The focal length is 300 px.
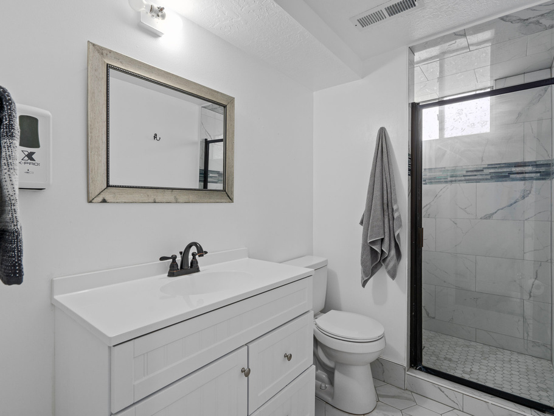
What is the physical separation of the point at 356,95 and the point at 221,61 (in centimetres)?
104

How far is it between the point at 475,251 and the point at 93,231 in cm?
210

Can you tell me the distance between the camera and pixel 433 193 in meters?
2.01

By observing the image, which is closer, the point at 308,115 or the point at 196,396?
the point at 196,396

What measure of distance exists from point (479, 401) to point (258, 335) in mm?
1470

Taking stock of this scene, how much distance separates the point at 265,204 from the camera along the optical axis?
199cm

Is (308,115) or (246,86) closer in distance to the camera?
(246,86)

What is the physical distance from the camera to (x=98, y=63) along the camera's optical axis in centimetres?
120

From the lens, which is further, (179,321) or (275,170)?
(275,170)

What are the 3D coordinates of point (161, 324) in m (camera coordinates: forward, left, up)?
(0.87, 0.33, -0.33)

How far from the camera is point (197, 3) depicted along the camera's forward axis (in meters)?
1.39

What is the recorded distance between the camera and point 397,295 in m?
2.03

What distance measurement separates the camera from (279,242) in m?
2.10

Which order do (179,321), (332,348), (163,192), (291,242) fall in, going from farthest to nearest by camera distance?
(291,242) > (332,348) > (163,192) > (179,321)

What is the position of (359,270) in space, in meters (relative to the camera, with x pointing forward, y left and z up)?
(2.22, -0.61, -0.46)

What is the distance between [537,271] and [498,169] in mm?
616

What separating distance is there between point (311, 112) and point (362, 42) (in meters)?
0.63

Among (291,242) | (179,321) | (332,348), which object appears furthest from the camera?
(291,242)

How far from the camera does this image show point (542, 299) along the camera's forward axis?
5.40ft

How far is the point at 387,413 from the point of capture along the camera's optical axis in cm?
174

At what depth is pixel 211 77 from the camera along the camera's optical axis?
165 centimetres

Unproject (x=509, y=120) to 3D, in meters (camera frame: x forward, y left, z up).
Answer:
(1.74, -1.37, 0.51)

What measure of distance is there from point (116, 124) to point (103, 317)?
0.77m
